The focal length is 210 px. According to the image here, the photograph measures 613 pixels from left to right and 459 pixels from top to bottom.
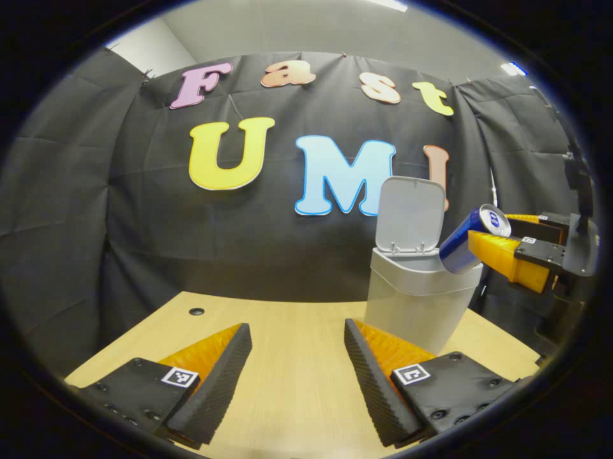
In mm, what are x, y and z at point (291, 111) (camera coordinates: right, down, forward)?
(-50, -521, 671)

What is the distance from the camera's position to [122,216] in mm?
636

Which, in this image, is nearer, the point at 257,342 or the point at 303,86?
the point at 257,342

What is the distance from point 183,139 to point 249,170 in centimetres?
34.1

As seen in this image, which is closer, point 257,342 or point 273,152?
point 257,342

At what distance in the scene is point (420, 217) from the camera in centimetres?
48.9

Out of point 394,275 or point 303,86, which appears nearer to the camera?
point 394,275

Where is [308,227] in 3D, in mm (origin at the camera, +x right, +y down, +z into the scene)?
(6, -7, 724)

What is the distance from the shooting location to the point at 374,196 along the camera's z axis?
709 millimetres

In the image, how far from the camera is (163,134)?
62.5 centimetres

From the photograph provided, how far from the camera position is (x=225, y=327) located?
0.532 metres

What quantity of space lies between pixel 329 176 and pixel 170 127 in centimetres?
72.3

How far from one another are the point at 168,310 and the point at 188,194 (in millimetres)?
501

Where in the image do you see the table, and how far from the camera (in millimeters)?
[295, 331], 546 millimeters

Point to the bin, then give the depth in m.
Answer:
(420, 299), 0.308 m

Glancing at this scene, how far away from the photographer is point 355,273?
0.754 metres

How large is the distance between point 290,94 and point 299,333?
0.989 meters

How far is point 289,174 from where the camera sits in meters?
0.700

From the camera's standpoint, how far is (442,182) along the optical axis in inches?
26.90
